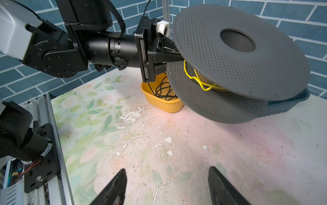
The TCP must translate sideways to align with the yellow bin seen at (164, 104), by 0.1 centimetres left.
The forward distance from the fingertips along the tool axis to the yellow bin seen at (164, 104) is 25.9 centimetres.
